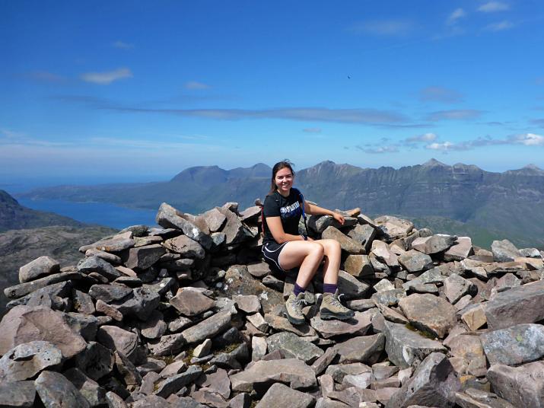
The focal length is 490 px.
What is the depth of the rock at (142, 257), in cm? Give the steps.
Edge pixels: (125, 260), (165, 253)
True size ≈ 29.3 cm
Size in pixels = sqrt((165 - 125)^2 + (260 - 253)^2) = 41 px
Distance from the camera = focal length * true size / size in pixels = 490 * 29.3 / 41 = 350.2 cm
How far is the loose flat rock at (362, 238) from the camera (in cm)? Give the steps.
Edge pixels: (348, 231), (369, 248)
True size ≈ 20.5 cm
Size in pixels = sqrt((369 - 348)^2 + (248 - 231)^2) = 27 px
Distance from the camera = focal length * true size / size in pixels = 490 * 20.5 / 27 = 372.0 cm
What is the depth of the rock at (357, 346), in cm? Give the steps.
Edge pixels: (337, 354), (384, 346)
True size ≈ 27.8 cm
Size in pixels = sqrt((384 - 337)^2 + (354 - 346)^2) = 48 px
Distance from the camera = focal length * true size / size in pixels = 490 * 27.8 / 48 = 283.8 cm
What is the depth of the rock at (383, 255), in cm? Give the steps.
Edge pixels: (371, 243), (399, 264)
True size ≈ 26.1 cm
Size in pixels = sqrt((399 - 371)^2 + (264 - 243)^2) = 35 px
Distance from the camera = focal length * true size / size in pixels = 490 * 26.1 / 35 = 365.4 cm
